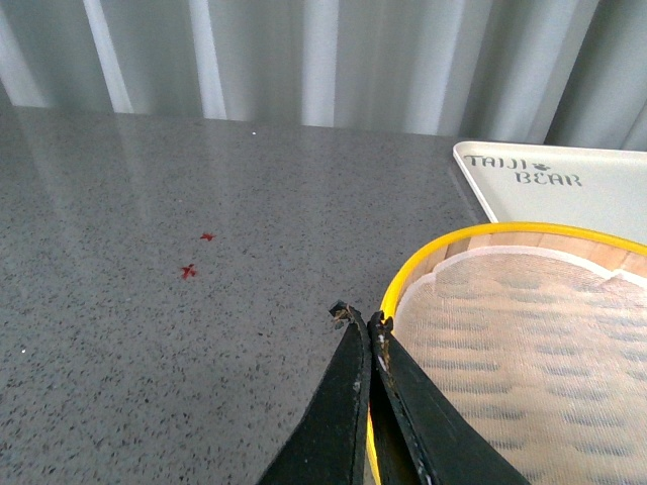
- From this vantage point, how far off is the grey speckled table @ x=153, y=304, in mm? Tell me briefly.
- The grey speckled table @ x=153, y=304 has a depth from the camera of 280 mm.
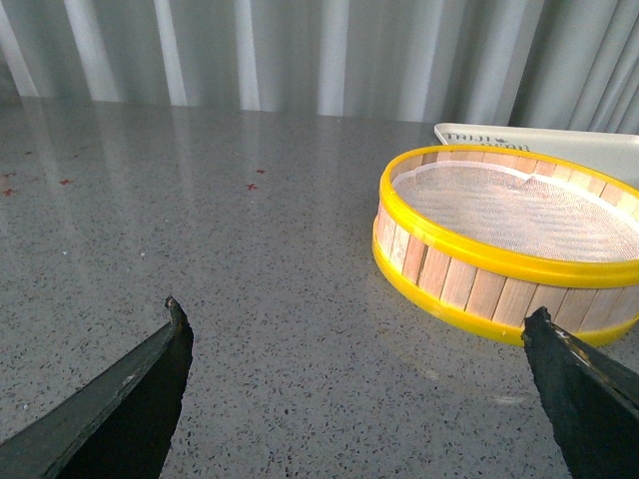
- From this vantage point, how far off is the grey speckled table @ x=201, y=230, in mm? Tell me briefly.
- The grey speckled table @ x=201, y=230 has a depth from the camera of 370 mm.
